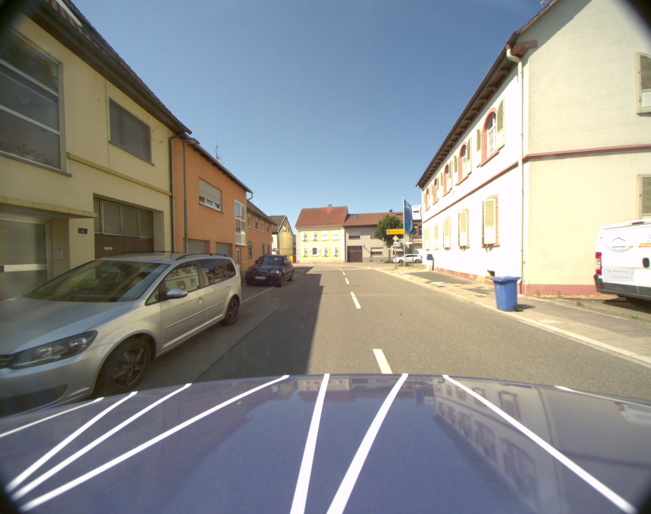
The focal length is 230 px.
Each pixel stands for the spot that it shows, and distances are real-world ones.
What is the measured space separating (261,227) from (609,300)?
25.0m

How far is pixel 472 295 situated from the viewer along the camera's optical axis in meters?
8.75

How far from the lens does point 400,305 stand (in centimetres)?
767

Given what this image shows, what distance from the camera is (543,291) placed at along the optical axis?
7337 mm

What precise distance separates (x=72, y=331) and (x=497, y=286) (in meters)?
8.13

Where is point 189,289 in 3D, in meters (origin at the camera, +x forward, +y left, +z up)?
(4.14, 2.41, -0.57)

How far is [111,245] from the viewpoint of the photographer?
23.6ft

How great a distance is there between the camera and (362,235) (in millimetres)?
43538

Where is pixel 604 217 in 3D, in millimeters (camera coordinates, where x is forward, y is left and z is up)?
(6985, -8544, 1213)

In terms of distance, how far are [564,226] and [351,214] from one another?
4255 centimetres

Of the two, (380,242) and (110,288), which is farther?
(380,242)

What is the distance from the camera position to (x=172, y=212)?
9449mm

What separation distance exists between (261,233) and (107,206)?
747 inches

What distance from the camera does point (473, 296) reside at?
8445 millimetres

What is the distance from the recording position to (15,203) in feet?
15.5

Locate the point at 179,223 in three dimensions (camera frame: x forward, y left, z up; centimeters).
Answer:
(993, 621, 142)

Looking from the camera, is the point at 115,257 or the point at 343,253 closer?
the point at 115,257

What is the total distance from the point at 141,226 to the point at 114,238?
171 cm

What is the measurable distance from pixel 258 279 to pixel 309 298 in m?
3.45

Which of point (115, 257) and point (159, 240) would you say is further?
point (159, 240)

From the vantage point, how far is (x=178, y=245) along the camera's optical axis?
9.79m

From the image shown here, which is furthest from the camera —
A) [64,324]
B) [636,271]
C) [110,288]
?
[636,271]

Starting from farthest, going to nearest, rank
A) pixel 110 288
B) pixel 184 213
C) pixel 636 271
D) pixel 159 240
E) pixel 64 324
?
pixel 184 213 → pixel 159 240 → pixel 636 271 → pixel 110 288 → pixel 64 324
